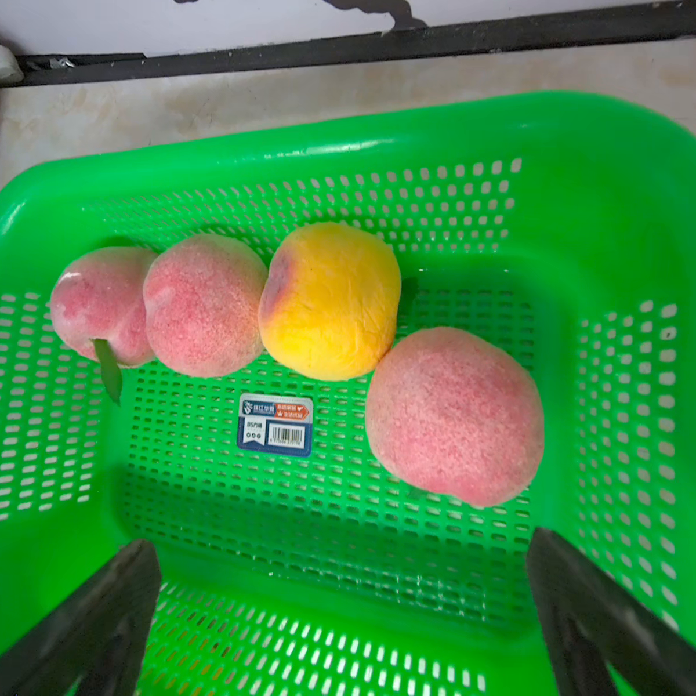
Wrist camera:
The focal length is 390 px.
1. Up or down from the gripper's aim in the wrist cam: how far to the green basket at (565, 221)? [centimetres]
5.4 cm up
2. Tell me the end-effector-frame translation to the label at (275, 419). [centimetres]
4.7 cm left, 7.3 cm down and 14.7 cm forward
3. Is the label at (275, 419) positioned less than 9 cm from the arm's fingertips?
no
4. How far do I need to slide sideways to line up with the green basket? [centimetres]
9.7 cm right
